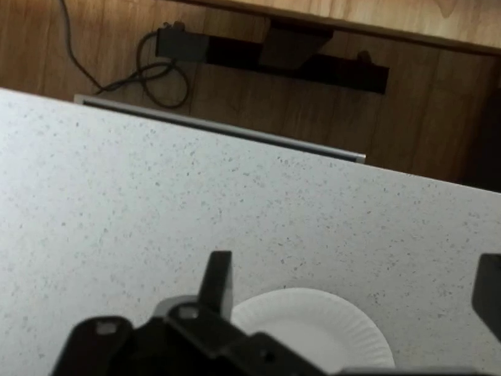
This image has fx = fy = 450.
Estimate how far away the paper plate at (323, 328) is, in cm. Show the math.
Physical size ≈ 16.8 cm
Opposite edges: (254, 296), (394, 365)
Size in pixels = sqrt((394 - 254)^2 + (365 - 296)^2) = 156 px
Distance from the camera = focal length * physical size / size in pixels = 450 * 16.8 / 156 = 48.5 cm
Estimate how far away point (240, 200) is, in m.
0.458
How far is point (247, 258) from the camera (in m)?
0.468
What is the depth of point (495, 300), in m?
0.147
